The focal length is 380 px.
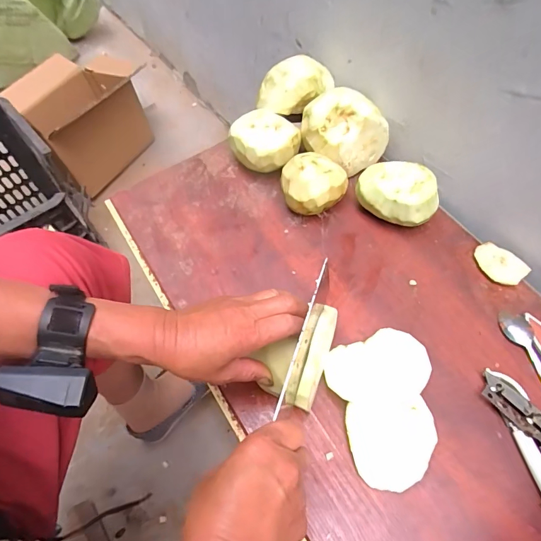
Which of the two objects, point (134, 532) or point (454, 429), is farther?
point (134, 532)

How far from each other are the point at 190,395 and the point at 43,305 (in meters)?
0.404

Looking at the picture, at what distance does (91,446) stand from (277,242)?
0.502m

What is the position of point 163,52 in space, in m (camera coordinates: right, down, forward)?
(-0.329, -0.670, 1.178)

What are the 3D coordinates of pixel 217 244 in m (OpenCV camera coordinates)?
(-0.076, -0.036, 0.546)

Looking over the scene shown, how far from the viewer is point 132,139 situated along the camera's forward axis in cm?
100.3

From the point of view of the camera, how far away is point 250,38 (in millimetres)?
745

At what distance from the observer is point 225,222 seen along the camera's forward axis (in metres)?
0.562

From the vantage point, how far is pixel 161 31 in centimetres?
111.6

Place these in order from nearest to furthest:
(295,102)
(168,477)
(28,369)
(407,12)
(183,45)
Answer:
(28,369)
(407,12)
(295,102)
(168,477)
(183,45)

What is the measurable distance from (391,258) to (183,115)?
0.861m

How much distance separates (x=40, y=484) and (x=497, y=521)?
1.455ft

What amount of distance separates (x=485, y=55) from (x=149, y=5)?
1.068 metres

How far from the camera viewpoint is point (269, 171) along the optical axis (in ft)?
1.893

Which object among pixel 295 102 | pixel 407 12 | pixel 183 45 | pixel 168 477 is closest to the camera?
pixel 407 12

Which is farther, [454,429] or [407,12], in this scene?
[407,12]

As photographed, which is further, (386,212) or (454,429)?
(386,212)

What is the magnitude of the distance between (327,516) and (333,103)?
50.3cm

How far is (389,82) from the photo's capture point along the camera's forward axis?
0.523 meters

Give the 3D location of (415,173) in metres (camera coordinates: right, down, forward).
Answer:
(0.188, -0.127, 0.497)

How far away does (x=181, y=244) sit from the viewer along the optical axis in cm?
55.0

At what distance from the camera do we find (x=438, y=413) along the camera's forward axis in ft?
1.374

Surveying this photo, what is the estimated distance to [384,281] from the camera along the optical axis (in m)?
0.501
